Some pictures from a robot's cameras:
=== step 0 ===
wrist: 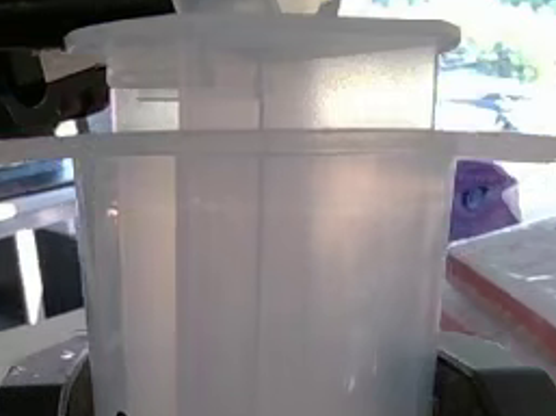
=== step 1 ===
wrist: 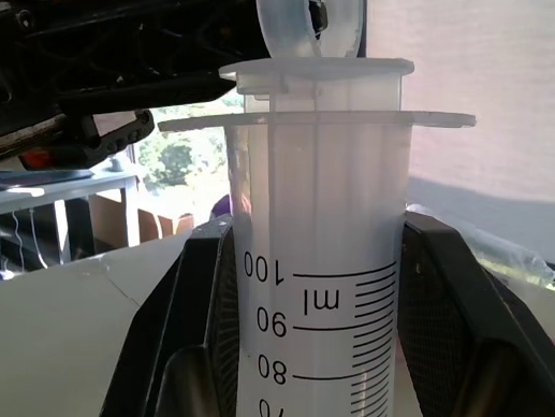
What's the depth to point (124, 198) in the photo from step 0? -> 7.5 cm.
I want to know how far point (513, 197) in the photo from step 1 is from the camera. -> 72.9 cm.
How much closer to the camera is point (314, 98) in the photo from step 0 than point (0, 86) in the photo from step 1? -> 3.1 cm.
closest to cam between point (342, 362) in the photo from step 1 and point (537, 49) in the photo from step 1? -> Point (342, 362) in the photo from step 1.
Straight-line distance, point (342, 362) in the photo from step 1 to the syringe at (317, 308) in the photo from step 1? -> 1.3 cm.
